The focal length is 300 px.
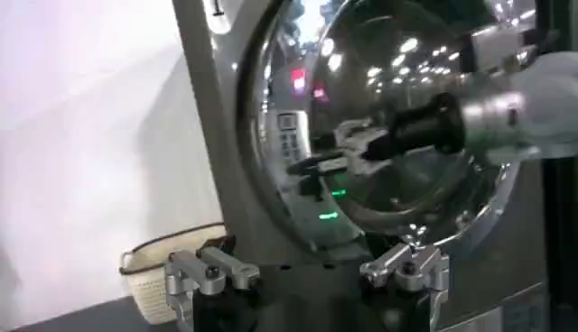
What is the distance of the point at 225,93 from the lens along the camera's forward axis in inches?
18.95

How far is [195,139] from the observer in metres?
1.327

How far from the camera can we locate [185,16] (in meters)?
0.483

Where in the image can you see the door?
(388, 91)

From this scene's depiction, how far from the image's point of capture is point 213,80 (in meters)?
0.484
